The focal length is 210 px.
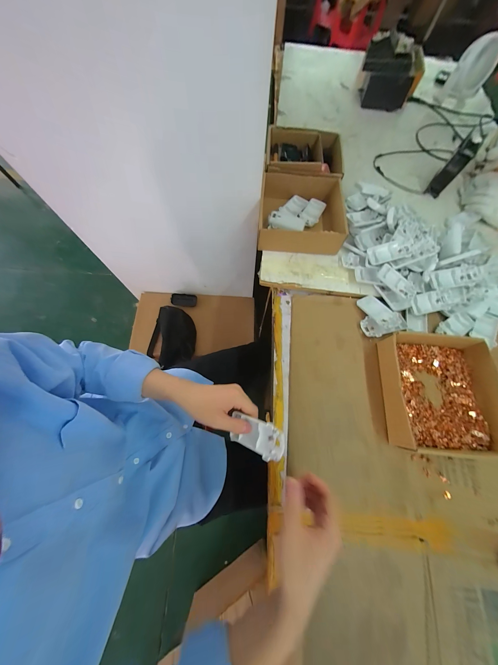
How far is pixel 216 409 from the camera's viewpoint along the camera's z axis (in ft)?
1.100

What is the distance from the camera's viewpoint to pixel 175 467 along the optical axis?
0.418 meters

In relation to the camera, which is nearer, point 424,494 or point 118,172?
point 424,494

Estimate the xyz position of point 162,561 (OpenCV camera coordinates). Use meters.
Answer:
(-0.382, 1.003, 0.942)

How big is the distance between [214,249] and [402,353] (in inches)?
23.34

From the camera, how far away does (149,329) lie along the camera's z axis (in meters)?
0.945

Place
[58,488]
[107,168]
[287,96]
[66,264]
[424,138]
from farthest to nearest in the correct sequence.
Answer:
[66,264] > [287,96] > [424,138] > [107,168] > [58,488]

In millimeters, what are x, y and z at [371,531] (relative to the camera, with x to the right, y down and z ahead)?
(206, 334, 360)

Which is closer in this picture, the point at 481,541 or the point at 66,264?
the point at 481,541

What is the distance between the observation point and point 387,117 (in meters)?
0.751

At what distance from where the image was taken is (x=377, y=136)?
74.0cm

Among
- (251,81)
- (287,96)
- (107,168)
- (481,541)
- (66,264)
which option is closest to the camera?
(251,81)

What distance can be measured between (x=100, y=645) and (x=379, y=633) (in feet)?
1.266

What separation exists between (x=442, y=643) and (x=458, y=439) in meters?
0.289

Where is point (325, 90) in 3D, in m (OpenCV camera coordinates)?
(0.306, -0.962, 0.854)

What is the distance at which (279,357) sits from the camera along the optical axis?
1.571 ft

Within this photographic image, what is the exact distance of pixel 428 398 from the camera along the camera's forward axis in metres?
0.432

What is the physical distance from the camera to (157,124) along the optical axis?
1.179 feet

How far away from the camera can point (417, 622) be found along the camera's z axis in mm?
323

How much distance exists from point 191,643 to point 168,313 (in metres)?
0.816

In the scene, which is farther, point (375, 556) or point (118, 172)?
point (118, 172)

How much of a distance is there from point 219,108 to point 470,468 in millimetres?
757

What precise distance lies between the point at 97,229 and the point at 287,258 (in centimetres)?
57.0
